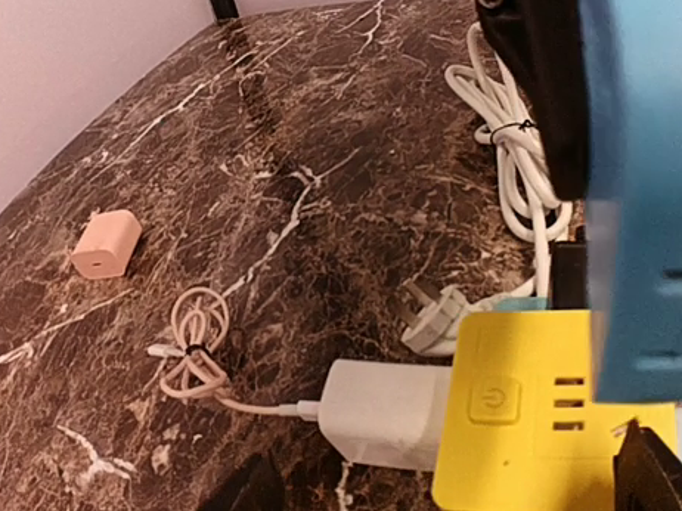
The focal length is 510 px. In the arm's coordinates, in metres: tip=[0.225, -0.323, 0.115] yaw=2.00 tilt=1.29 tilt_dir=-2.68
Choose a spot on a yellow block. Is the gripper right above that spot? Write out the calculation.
Yellow block: at (523, 480)
Going straight down, the gripper lands at: (437, 504)
Error right in the image ≈ 0.020 m
Error up in the image ≈ 0.004 m
Image right, in the arm's axes = (cos(yaw), sin(yaw)) = (cos(2.00), sin(2.00)) = (-0.416, 0.909)
Image up, in the arm's axes = (-sin(yaw), cos(yaw)) = (-0.909, -0.416)
Move = error right × image right + error up × image up = 0.020 × (-0.416, 0.909) + 0.004 × (-0.909, -0.416) = (-0.012, 0.017) m
Target = tip + move = (0.225, -0.323) + (-0.012, 0.017) = (0.213, -0.306) m
Length of the move = √((-0.012)² + 0.017²) = 0.021 m
Lined up (within 0.02 m)? 0.021 ≥ 0.02, so no
